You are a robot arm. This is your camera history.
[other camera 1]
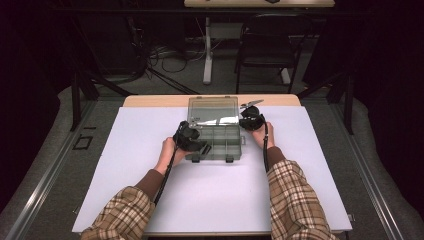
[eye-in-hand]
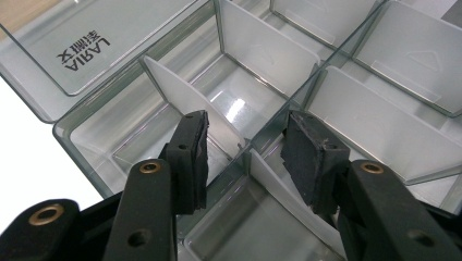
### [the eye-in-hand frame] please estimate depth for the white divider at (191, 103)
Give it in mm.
About 106 mm

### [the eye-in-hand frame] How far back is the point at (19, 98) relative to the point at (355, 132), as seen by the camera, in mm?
About 39 mm

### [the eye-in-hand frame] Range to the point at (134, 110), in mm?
About 144 mm

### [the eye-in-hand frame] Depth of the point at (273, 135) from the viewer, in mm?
About 105 mm

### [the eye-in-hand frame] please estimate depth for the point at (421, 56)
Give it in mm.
About 116 mm

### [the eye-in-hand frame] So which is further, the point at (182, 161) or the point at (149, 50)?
The point at (149, 50)

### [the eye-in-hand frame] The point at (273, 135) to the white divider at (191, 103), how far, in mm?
About 40 mm

